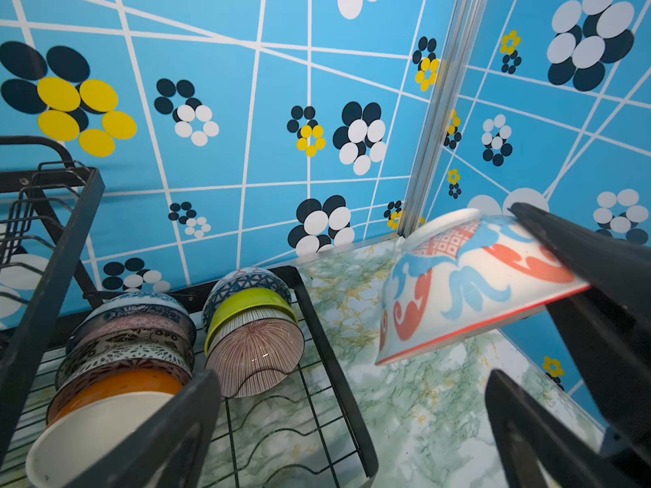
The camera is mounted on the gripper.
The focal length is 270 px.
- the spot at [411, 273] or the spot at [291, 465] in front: the spot at [411, 273]
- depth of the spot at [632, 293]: 0.077 m
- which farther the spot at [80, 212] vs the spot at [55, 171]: the spot at [55, 171]
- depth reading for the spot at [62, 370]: 0.285 m
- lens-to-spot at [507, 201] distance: 0.466 m
